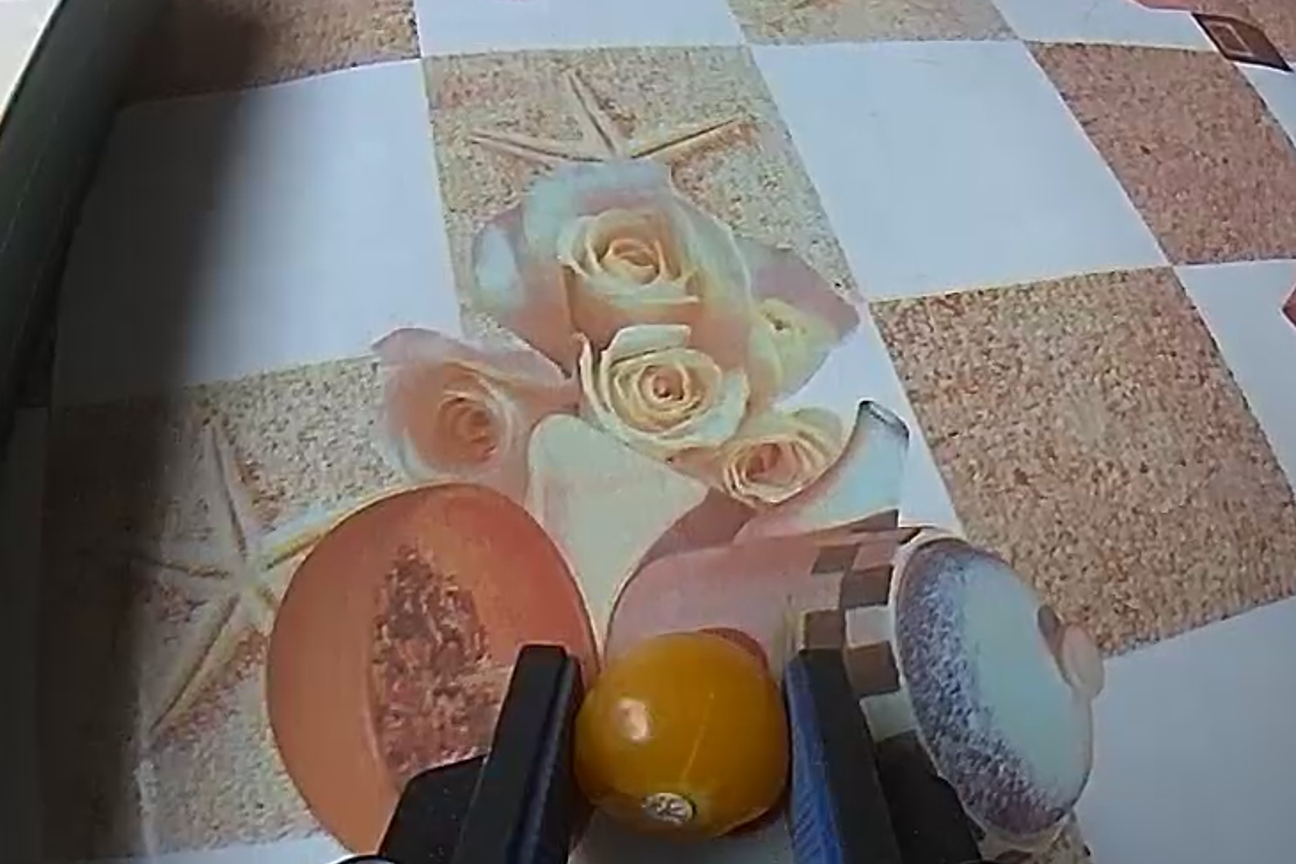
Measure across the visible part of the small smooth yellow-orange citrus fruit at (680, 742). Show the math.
Real size ≈ 2.2 cm
Endpoints: (674, 632), (686, 836)
Size in the image = √((686 - 674)² + (836 - 632)²) = 204 px
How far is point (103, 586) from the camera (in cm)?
12.6
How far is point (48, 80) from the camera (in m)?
0.135
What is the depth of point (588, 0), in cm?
20.6
